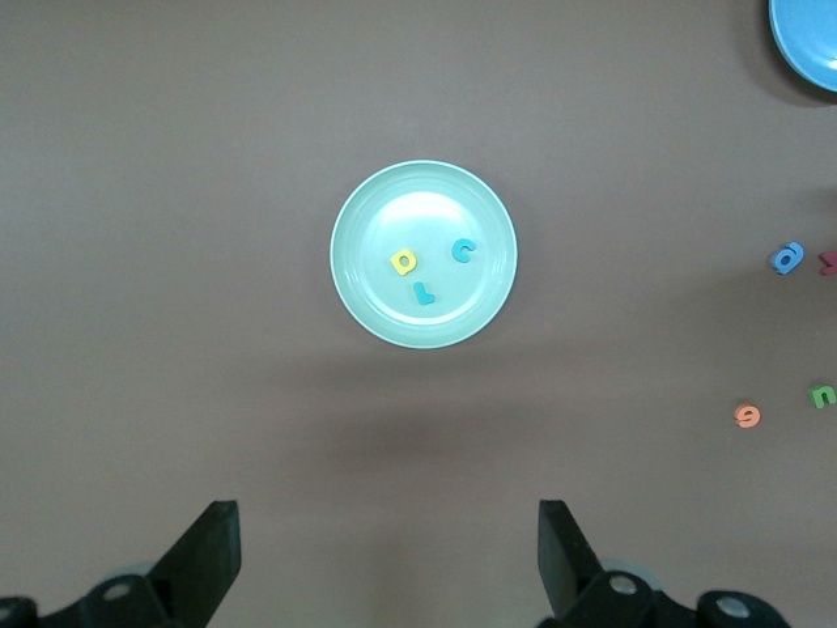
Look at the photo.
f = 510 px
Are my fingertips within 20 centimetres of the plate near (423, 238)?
No.

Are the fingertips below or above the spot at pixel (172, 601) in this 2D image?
Above.

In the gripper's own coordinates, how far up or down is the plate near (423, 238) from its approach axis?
11.6 centimetres up.

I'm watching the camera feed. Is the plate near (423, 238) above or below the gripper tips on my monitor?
Above.

